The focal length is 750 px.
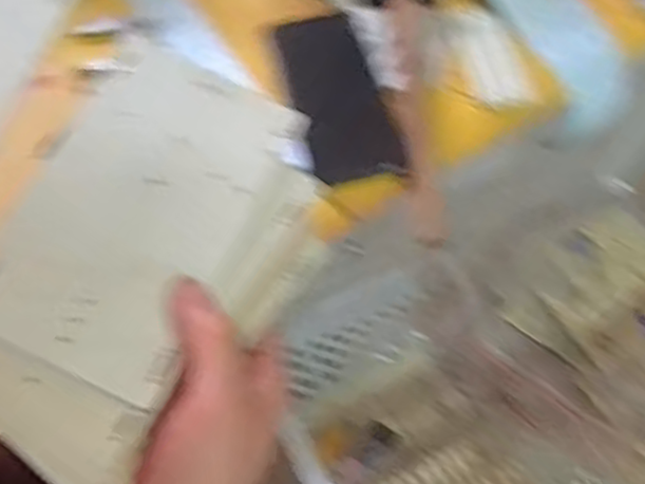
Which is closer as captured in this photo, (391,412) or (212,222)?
(212,222)

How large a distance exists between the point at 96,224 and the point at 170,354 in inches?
2.73

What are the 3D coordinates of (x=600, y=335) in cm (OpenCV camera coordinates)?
(32.0, 10.8, 88.4)

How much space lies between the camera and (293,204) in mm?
372

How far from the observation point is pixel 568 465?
2.798 ft

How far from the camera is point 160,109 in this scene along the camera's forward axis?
1.212 ft

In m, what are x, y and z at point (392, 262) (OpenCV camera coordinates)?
(0.085, 0.025, 0.928)

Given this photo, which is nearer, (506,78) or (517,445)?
(506,78)

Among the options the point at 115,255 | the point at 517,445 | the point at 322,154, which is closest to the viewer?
the point at 115,255

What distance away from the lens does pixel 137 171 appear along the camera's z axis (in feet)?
1.163

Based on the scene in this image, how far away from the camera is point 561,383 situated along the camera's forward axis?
870 mm

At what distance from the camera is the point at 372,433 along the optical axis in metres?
0.870

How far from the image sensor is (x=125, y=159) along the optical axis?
354 millimetres

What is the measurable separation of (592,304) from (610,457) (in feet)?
0.562

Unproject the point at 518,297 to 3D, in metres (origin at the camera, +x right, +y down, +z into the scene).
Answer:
(0.229, 0.065, 0.891)

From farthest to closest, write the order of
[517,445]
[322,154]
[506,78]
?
[517,445]
[322,154]
[506,78]

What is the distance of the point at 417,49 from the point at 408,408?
0.439 metres

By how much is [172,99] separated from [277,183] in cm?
6.7

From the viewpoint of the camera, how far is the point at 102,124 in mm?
354

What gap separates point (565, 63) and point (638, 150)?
0.392 metres

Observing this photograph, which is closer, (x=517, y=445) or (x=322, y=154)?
(x=322, y=154)

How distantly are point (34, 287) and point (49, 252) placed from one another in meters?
0.017

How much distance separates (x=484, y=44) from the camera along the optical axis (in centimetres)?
65.1
